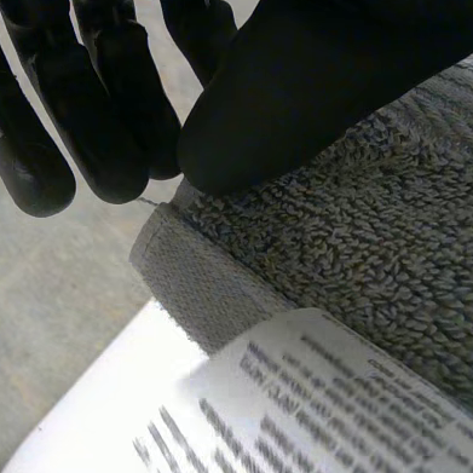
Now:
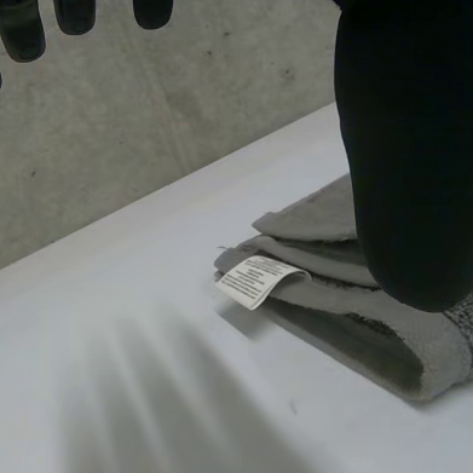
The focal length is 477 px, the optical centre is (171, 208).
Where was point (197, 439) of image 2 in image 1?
out of view
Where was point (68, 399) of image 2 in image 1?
out of view
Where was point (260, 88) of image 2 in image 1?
out of view
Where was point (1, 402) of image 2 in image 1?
out of view
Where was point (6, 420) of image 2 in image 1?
out of view
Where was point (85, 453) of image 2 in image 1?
out of view
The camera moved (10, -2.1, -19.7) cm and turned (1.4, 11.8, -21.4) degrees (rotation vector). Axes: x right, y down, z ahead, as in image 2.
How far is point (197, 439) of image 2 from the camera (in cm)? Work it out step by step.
Match in image 1: out of view, so can't triangulate
Depth ≈ 21.7 cm
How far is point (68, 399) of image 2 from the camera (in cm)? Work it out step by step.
Match in image 1: out of view, so can't triangulate
Depth ≈ 29.2 cm
